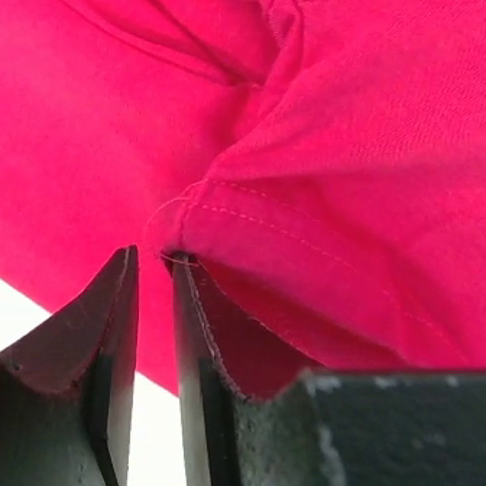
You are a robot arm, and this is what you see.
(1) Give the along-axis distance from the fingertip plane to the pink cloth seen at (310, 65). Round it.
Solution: Around 2 cm
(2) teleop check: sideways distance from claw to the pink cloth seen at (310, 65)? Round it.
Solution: Right 3 cm
